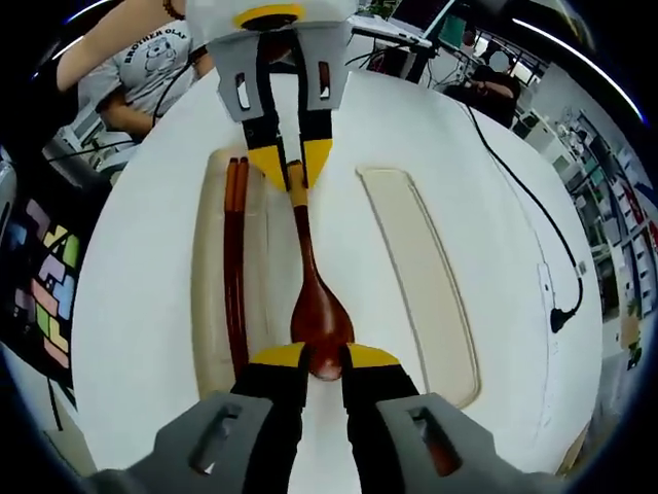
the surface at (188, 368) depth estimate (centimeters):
10.9
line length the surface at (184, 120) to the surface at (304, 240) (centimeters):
25.4
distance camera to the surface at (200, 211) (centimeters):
15.8
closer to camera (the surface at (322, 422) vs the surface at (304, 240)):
surface at (322, 422)
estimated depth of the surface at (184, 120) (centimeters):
21.5
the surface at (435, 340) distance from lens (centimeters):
14.2
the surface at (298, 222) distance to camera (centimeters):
16.4
